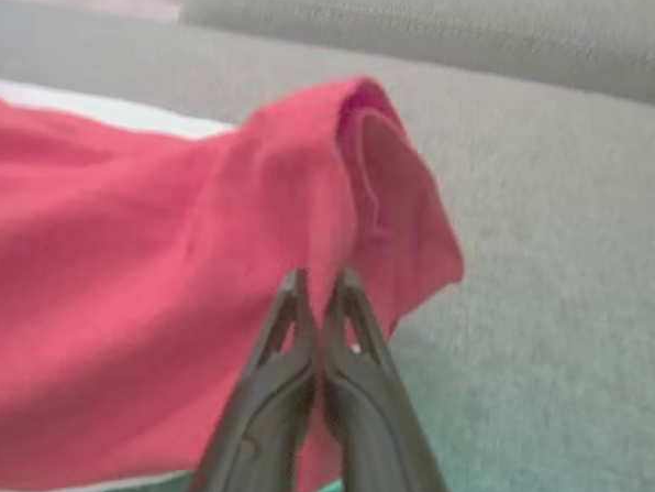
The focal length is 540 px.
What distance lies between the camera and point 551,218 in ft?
0.634

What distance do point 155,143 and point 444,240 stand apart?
4.33 inches

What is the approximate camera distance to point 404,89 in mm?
258

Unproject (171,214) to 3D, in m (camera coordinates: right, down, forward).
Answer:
(-0.039, -0.008, 0.135)

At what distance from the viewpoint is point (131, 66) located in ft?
0.836

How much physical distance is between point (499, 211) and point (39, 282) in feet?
0.483

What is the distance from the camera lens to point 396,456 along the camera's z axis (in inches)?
2.51

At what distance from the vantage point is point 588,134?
24.3 centimetres

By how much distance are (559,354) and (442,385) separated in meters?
0.037

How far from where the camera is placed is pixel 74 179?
0.508ft

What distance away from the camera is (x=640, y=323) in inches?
6.45

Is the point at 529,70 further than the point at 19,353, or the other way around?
the point at 529,70

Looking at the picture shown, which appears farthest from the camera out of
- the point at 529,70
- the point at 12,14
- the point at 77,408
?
the point at 529,70

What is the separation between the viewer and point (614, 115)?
0.264 m

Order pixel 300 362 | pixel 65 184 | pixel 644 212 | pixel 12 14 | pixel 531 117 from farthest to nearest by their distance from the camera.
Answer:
pixel 12 14
pixel 531 117
pixel 644 212
pixel 65 184
pixel 300 362

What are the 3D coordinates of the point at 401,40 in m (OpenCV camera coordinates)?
(0.056, -0.157, 0.412)

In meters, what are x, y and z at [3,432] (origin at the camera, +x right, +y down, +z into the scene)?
(-0.067, 0.038, 0.109)

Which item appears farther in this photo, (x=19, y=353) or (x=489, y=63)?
(x=489, y=63)

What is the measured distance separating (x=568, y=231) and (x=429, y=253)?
0.086 meters

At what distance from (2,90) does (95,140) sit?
71 millimetres

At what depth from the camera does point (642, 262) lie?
18.2cm

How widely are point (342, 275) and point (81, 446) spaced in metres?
0.067
